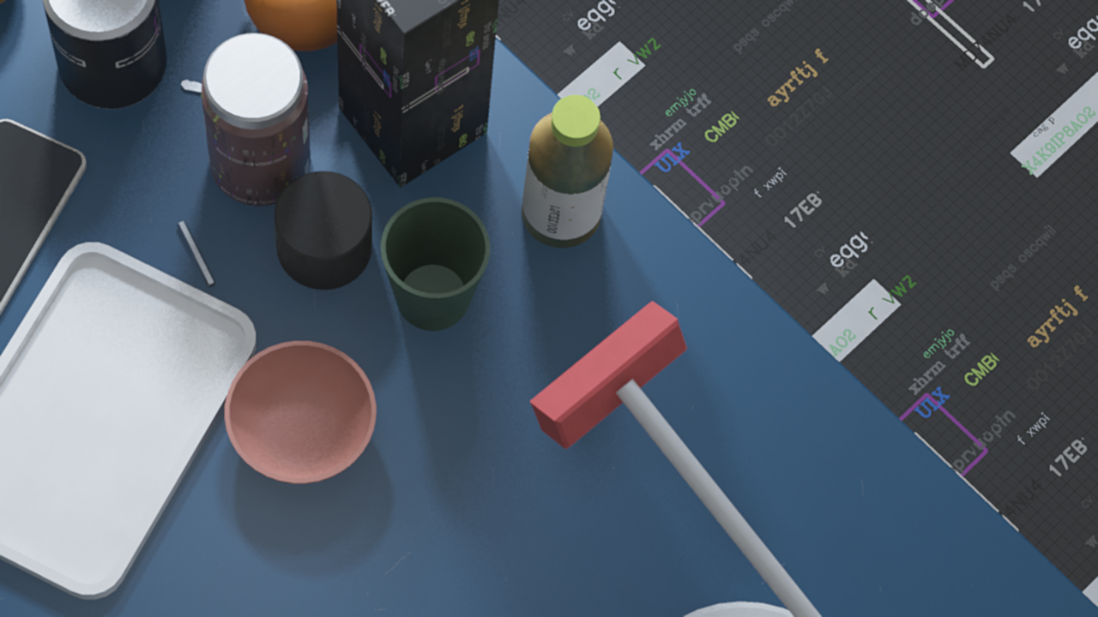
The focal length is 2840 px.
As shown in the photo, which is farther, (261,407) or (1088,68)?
(1088,68)

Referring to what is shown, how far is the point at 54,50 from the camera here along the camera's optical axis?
189.0 cm

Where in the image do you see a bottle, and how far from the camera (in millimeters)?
(567,174), 1809 millimeters

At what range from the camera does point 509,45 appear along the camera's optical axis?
9.689 ft

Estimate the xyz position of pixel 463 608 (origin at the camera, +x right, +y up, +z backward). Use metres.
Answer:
(-0.054, -0.191, -1.813)

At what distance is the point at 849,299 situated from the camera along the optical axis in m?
2.869

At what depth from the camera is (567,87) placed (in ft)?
9.643

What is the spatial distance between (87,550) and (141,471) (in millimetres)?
62

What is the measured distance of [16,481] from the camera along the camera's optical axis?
1824 millimetres

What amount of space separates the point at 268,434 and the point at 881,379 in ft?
3.670

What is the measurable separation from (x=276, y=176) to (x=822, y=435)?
1.302ft

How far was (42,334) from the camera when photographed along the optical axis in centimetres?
186.3

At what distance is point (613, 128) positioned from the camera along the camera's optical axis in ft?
9.596

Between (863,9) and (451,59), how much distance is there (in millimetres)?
1275

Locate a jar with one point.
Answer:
(256,117)

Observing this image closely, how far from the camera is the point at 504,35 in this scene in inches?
116.44

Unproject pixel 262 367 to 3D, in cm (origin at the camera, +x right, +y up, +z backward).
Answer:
(-18.5, -3.8, -184.3)
